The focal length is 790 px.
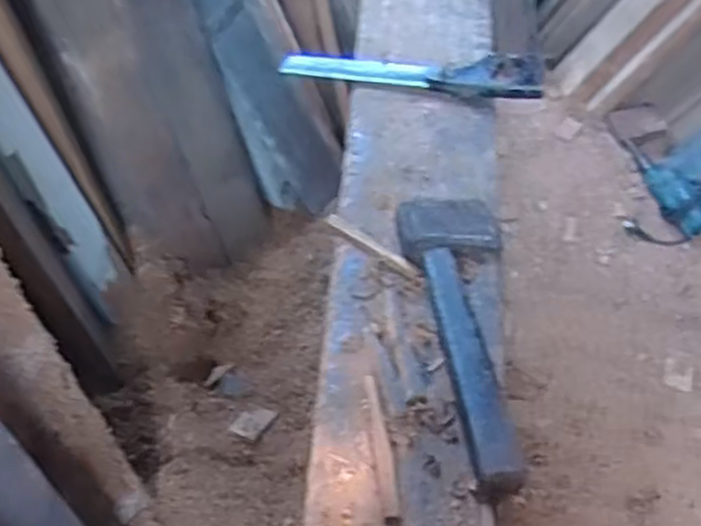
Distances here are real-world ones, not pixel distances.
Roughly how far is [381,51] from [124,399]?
0.65m

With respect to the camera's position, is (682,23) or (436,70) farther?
(682,23)

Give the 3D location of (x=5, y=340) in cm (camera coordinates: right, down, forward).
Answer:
(-40.1, 9.0, 92.0)

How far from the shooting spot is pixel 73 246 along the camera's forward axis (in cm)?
116.8

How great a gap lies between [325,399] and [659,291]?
101.8cm

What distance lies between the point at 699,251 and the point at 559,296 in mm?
309

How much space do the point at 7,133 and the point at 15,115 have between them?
0.096 ft

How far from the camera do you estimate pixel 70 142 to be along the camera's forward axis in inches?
45.41

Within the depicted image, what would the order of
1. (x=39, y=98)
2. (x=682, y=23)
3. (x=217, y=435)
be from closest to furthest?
1. (x=39, y=98)
2. (x=217, y=435)
3. (x=682, y=23)

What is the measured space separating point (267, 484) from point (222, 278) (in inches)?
17.89

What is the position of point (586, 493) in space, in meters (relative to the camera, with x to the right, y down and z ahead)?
(0.395, 0.385, 1.309)

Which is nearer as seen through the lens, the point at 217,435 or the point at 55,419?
the point at 55,419

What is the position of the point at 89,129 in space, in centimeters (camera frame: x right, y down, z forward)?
(-39.7, -20.3, 120.5)

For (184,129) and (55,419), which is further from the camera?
(184,129)

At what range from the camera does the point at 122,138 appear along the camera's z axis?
1.24 metres

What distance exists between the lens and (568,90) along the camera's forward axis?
5.901 ft

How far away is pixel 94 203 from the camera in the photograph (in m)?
1.20

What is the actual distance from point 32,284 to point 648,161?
1.26 metres

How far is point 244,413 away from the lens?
1.26 metres

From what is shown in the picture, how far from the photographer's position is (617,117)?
5.826 ft

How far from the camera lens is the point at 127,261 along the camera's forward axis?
4.213 ft

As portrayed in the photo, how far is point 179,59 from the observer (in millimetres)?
1272

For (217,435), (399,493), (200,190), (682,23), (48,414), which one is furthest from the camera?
(682,23)
